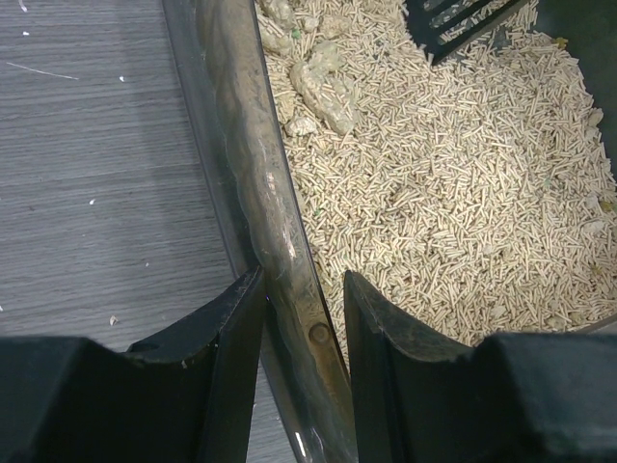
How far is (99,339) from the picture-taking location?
0.645ft

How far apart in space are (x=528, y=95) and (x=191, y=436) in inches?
10.55

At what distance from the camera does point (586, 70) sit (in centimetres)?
24.3

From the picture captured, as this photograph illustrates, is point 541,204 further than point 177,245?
Yes

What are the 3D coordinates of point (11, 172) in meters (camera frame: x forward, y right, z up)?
(0.197, -0.158, 0.033)

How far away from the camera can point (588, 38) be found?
23.6 cm

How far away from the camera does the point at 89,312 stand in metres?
0.197

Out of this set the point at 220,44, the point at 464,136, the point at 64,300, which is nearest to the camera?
the point at 220,44

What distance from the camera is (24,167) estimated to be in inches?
7.83

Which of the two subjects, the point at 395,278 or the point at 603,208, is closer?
the point at 395,278

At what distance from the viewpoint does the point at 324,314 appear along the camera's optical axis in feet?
0.427

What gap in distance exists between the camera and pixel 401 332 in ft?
0.276

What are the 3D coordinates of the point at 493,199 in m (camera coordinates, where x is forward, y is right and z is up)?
(0.221, 0.109, 0.020)

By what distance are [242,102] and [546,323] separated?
8.47 inches

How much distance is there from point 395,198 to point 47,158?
0.191 meters

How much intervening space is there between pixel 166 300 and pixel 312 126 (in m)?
0.123

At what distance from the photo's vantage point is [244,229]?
14.5cm

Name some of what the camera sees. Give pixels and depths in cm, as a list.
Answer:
- scoop (453, 24): 24.1 cm
